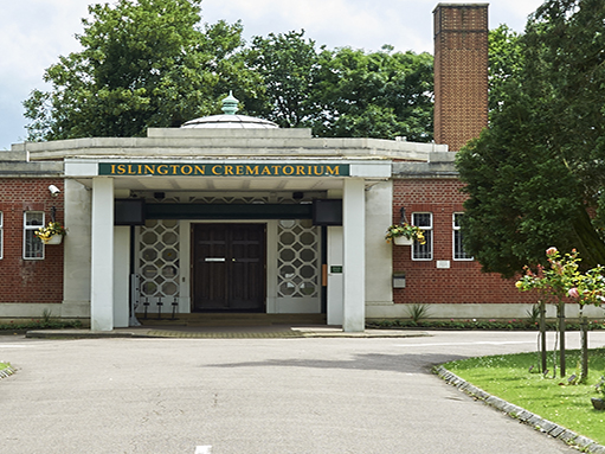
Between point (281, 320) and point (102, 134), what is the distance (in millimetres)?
15001

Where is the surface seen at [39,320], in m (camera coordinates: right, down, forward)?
(-7.98, 2.84, 36.53)

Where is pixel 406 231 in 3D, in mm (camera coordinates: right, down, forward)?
(3138, 140, 36924)

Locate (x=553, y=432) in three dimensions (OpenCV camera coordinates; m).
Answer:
(2.73, 2.24, 13.48)

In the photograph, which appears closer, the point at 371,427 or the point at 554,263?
the point at 371,427

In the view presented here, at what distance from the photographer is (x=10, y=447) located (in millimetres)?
11732

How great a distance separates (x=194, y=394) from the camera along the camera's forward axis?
16.5 meters

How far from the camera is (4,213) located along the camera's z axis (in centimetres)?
3671

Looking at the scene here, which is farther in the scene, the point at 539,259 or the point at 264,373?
the point at 539,259

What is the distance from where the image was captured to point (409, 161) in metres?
38.0

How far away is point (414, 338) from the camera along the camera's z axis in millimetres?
32594

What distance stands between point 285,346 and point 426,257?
432 inches

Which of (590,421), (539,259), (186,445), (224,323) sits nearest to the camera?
(186,445)

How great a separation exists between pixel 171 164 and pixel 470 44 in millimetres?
14817

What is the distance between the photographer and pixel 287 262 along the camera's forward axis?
39252mm

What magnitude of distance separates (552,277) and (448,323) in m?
17.6

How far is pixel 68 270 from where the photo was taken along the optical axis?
36796mm

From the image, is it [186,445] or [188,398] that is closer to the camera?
[186,445]

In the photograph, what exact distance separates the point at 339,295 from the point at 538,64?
1080cm

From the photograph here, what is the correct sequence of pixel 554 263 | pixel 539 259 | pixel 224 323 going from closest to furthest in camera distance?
pixel 554 263, pixel 539 259, pixel 224 323

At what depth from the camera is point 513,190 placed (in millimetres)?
26304

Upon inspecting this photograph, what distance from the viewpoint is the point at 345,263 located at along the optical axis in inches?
1327

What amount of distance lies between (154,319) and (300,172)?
8.26m
